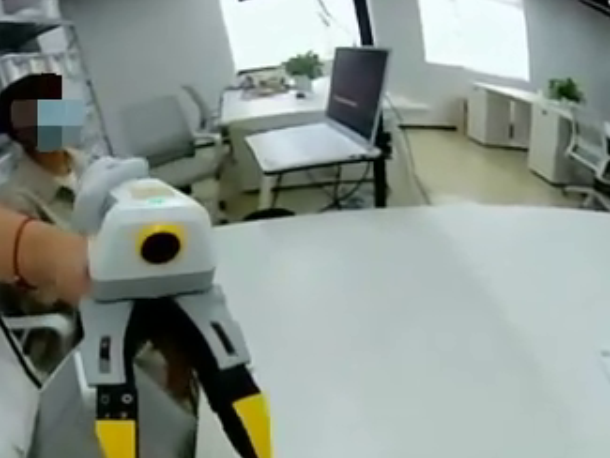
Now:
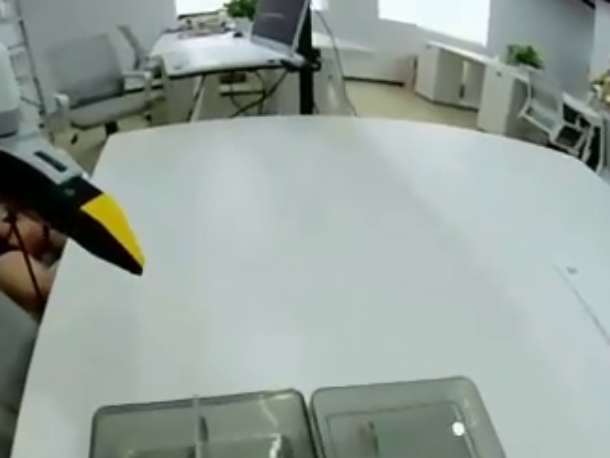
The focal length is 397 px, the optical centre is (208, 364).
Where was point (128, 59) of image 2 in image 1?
[195, 118]
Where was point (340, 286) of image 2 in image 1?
[426, 391]
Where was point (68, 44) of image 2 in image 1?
[137, 105]
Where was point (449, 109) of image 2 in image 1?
[500, 151]
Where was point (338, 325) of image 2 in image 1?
[425, 425]
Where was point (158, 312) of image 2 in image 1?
[293, 415]
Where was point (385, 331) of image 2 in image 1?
[458, 428]
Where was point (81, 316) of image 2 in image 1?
hidden
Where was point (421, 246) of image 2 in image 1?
[486, 349]
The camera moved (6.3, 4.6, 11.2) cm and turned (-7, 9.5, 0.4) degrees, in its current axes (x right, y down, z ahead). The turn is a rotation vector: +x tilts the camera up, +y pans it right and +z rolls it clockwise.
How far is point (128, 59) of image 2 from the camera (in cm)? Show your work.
Same point in image 1: (195, 118)
Lens distortion: too large to triangulate
Depth by eye ≈ 252.3 cm
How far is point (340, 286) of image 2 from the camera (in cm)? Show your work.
Same point in image 1: (426, 391)
Lens distortion: too large to triangulate
Depth by eye ≈ 32.8 cm
